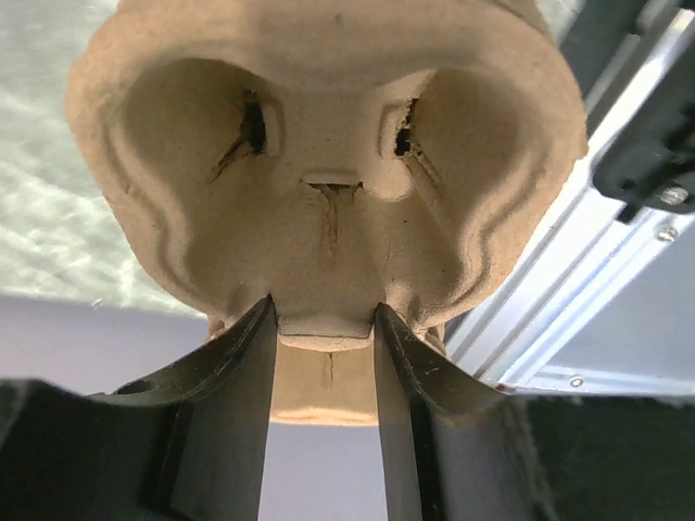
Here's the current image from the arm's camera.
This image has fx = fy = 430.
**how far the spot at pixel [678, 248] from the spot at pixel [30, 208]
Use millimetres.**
373 mm

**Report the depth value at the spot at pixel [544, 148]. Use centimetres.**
8.4 cm

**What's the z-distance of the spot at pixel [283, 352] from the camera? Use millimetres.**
173 mm

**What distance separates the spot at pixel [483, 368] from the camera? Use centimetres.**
34.6 cm

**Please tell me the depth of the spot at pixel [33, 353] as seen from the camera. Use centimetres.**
27.3 cm

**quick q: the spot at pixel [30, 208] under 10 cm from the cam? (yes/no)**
No

